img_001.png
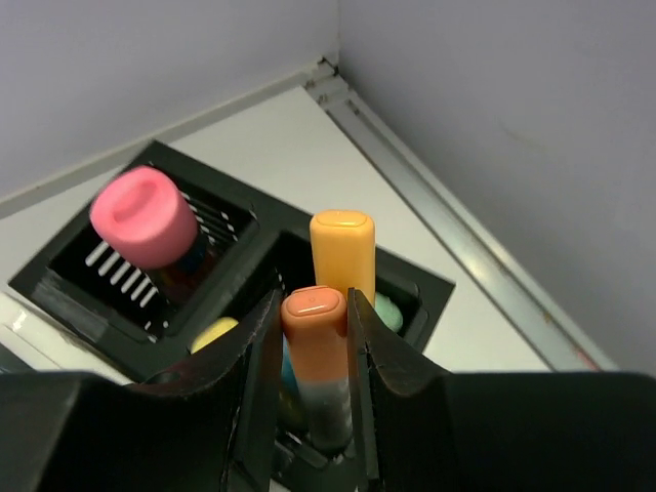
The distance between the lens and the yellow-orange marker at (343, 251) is 14.2 centimetres.
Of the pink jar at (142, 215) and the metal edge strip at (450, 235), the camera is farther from the metal edge strip.
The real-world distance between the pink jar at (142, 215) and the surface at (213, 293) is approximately 4.8 centimetres.
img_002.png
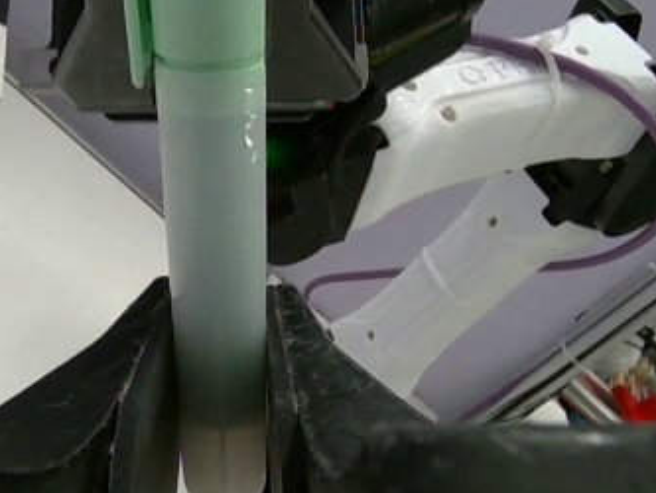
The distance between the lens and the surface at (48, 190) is 70.0 centimetres.
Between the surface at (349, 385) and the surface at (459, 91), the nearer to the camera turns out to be the surface at (349, 385).
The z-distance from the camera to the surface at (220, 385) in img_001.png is 6.8 centimetres.
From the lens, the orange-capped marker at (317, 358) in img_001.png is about 14.7 centimetres away.
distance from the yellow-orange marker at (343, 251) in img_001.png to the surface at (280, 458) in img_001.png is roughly 8.2 centimetres
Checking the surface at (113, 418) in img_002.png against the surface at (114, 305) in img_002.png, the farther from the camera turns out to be the surface at (114, 305) in img_002.png.
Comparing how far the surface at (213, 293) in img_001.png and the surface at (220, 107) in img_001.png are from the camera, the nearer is the surface at (213, 293) in img_001.png.
